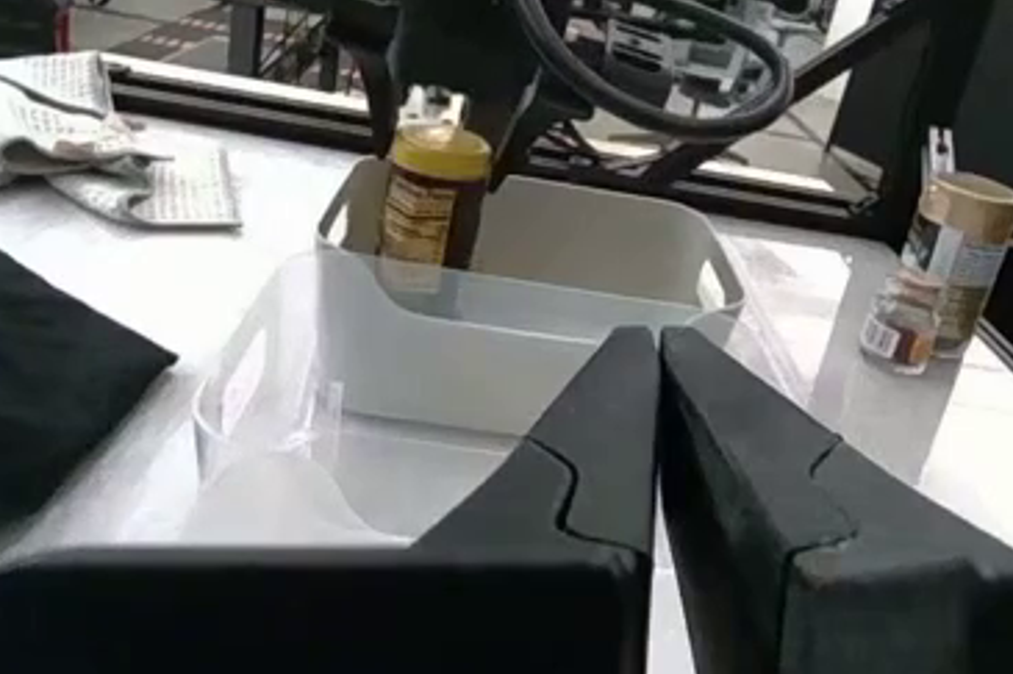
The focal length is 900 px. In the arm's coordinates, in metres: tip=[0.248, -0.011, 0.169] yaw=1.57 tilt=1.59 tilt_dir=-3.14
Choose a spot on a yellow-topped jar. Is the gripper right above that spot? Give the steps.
Yellow-topped jar: pixel (431, 189)
Where the gripper would land: below the image
Error right in the image ≈ -0.068 m
Error up in the image ≈ 0.301 m
Image right, in the arm's axes = (cos(yaw), sin(yaw)) = (cos(1.57), sin(1.57)) = (0.001, 1.000)
Image up, in the arm's axes = (-sin(yaw), cos(yaw)) = (-1.000, 0.001)
Move = error right × image right + error up × image up = -0.068 × (0.001, 1.000) + 0.301 × (-1.000, 0.001) = (-0.301, -0.068) m
Target = tip + move = (0.248, -0.011) + (-0.301, -0.068) = (-0.053, -0.079) m
Distance to move = √((-0.301)² + (-0.068)²) = 0.309 m
Lined up (within 0.02 m)? 0.309 ≥ 0.02, so no
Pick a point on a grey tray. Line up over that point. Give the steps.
Grey tray: pixel (525, 228)
Where the gripper would land: below the image
Error right in the image ≈ -0.022 m
Error up in the image ≈ 0.387 m
Image right, in the arm's axes = (cos(yaw), sin(yaw)) = (cos(1.57), sin(1.57)) = (0.001, 1.000)
Image up, in the arm's axes = (-sin(yaw), cos(yaw)) = (-1.000, 0.001)
Move = error right × image right + error up × image up = -0.022 × (0.001, 1.000) + 0.387 × (-1.000, 0.001) = (-0.387, -0.022) m
Target = tip + move = (0.248, -0.011) + (-0.387, -0.022) = (-0.139, -0.033) m
Distance to move = √((-0.387)² + (-0.022)²) = 0.388 m
Lined up already (within 0.02 m)? 0.388 ≥ 0.02, so no
